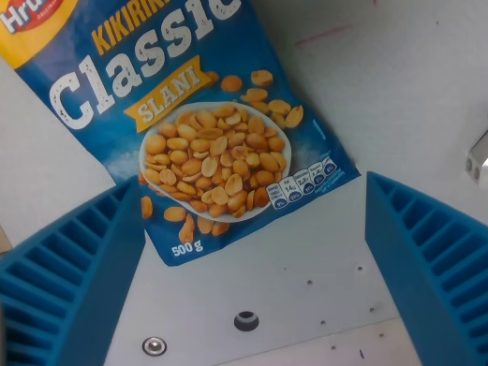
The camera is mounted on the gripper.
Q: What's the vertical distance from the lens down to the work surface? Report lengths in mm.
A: around 331 mm
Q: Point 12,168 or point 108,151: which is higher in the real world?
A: point 108,151
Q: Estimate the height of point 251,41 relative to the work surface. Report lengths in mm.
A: around 43 mm
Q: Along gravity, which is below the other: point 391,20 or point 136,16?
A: point 391,20
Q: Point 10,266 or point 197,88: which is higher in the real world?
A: point 10,266
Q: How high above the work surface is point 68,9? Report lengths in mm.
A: around 31 mm
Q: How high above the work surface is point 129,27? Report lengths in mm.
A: around 36 mm
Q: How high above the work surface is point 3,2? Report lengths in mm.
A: around 30 mm
